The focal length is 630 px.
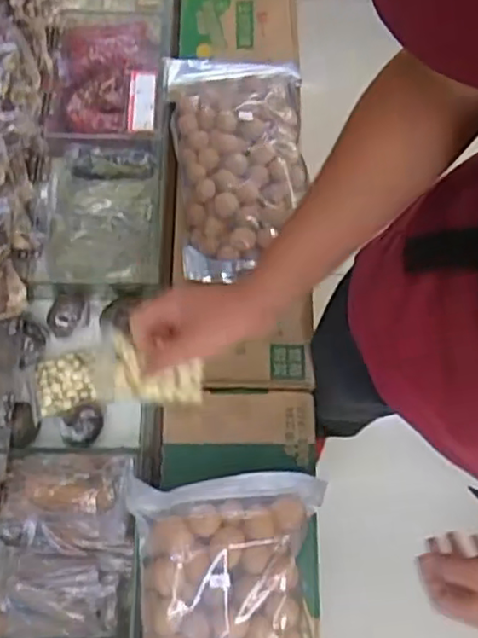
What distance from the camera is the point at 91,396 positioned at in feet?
2.814

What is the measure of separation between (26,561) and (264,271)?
1.542ft

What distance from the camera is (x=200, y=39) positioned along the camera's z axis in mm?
933

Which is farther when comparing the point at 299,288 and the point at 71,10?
the point at 71,10

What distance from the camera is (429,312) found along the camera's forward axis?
514mm

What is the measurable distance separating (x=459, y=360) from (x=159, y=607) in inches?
17.36

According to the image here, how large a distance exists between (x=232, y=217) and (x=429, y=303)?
0.381 m

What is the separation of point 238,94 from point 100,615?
69.5cm

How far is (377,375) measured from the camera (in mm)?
606

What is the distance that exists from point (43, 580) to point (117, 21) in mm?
732

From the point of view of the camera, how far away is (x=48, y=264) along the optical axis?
807 millimetres

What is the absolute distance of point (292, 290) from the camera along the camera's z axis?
1.802 feet

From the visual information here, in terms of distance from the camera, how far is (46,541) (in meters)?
0.791

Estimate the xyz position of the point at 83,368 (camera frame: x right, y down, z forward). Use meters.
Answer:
(-0.209, 0.061, 0.872)

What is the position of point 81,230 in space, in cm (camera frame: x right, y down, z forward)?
(-20.6, -11.9, 81.9)

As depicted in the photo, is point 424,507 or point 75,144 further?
point 424,507

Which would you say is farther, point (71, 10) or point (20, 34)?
point (71, 10)

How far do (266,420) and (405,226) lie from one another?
14.38 inches

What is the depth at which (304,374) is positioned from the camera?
0.875 m

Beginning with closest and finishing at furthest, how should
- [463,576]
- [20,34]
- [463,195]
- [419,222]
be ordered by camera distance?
[463,195]
[419,222]
[463,576]
[20,34]

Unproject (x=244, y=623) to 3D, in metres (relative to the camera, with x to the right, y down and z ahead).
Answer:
(0.006, 0.312, 0.726)

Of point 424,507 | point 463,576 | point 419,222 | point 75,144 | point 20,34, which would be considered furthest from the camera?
point 424,507

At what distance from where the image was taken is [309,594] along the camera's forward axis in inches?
31.35
